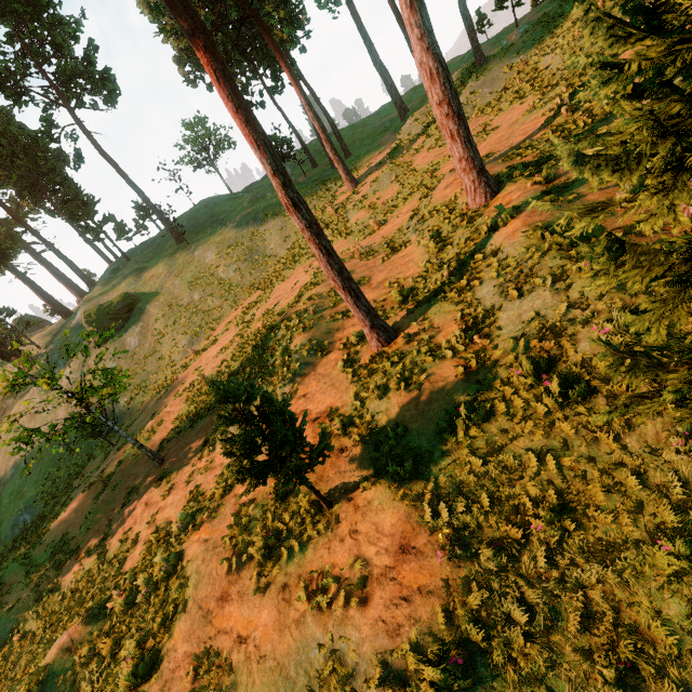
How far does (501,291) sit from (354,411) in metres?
4.64

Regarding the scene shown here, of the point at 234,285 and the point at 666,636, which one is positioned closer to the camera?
the point at 666,636

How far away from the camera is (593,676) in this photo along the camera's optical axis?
3725mm

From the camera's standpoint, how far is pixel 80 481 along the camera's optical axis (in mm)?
24906

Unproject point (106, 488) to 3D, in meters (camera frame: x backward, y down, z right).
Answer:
(-18.47, 7.59, -12.78)

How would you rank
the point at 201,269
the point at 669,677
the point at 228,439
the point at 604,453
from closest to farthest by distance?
the point at 669,677
the point at 604,453
the point at 228,439
the point at 201,269

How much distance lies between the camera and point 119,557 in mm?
12930

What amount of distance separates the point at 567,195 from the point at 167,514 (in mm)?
16313

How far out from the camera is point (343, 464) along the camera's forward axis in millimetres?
8117

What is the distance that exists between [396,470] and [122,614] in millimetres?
9235

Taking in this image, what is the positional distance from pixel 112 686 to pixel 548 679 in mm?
9050

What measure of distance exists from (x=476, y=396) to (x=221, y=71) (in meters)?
8.45

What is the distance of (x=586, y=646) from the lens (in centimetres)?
388

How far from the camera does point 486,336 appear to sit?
302 inches

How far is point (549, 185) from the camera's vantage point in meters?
10.4

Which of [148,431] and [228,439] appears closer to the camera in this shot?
[228,439]

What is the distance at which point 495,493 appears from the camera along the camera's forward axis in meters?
5.45

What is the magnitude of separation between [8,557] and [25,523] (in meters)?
2.46

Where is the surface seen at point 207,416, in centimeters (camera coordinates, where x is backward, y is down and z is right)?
(-1752, 359, -703)

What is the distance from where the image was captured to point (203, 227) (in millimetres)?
45562

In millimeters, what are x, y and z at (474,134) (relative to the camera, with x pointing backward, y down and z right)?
(-19984, -12209, 7400)

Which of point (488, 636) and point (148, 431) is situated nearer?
point (488, 636)

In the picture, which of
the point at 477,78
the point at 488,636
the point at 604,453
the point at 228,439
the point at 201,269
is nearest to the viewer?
the point at 488,636
